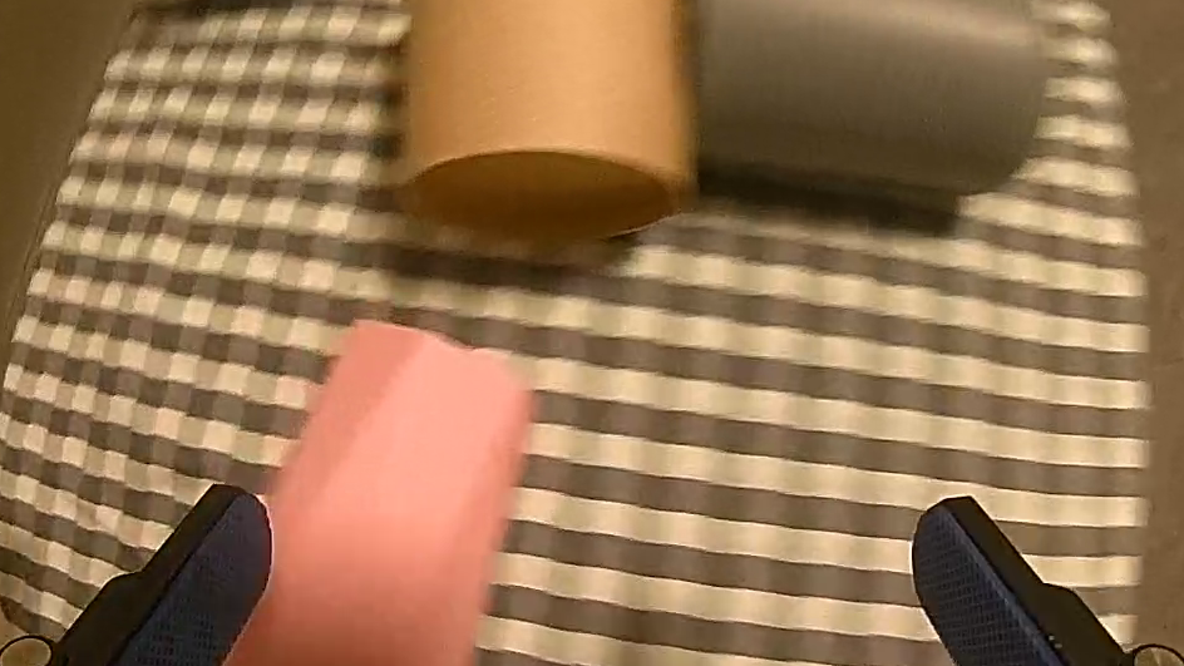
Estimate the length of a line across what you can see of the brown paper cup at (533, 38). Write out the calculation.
Real span ≈ 7.2 cm
Edge pixels: (406, 35), (690, 42)
Span in pixels = √((690 − 406)² + (42 − 35)²) = 284 px
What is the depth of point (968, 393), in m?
0.21
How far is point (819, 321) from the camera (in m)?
0.22
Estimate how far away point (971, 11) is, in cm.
17.5
